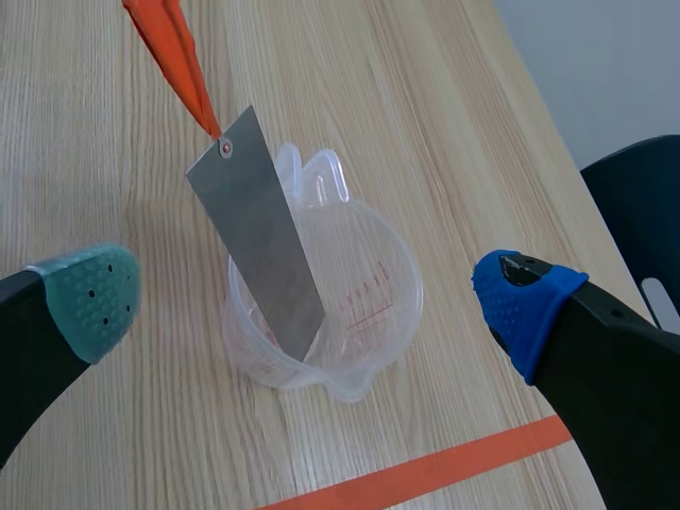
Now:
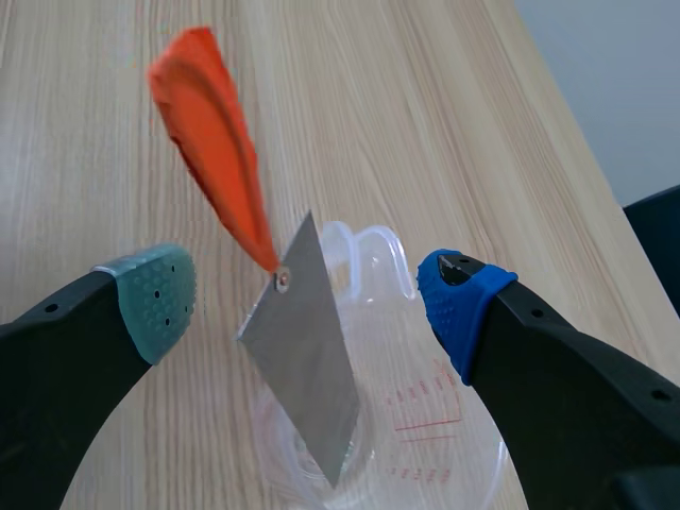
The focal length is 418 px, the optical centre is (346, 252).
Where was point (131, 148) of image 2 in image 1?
[115, 95]
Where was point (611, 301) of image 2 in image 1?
[557, 241]
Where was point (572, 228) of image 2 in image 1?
[524, 177]
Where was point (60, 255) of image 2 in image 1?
[56, 181]
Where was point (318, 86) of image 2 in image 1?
[285, 46]
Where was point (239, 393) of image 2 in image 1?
[211, 297]
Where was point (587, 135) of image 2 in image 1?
[562, 105]
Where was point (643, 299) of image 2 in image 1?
[589, 240]
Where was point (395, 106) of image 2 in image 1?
[358, 65]
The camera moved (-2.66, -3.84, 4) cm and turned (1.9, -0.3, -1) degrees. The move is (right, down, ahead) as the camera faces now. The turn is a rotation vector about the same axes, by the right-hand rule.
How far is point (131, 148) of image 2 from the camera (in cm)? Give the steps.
Match in image 1: (115, 95)
Lens distortion: small
Without the rotation = (115, 95) rotated by (-1.9, 0.3, 1) degrees = (123, 107)
Parallax in y = 107 − 148 = -41 px
Pixels from centre = 107 − 252 = -145 px
Depth = (focal length × move down − pixels from centre × move ahead) / parallax = (418 × (-3.84) − (-145) × 4) / (-41) = (-1605.12 − (-580)) / (-41) = -1025.12 / (-41) = 25.0 cm
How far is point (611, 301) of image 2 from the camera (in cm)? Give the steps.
Match in image 1: (557, 241)
Lens distortion: small
Without the rotation = (557, 241) rotated by (-1.9, 0.3, 1) degrees = (560, 259)
Parallax in x = 560 − 611 = -51 px
Pixels from centre = 560 − 346 = 214 px
Depth = (focal length × move right − pixels from centre × move ahead) / parallax = (418 × (-2.66) − 214 × 4) / (-51) = (-1111.88 − 856) / (-51) = -1967.88 / (-51) = 38.6 cm
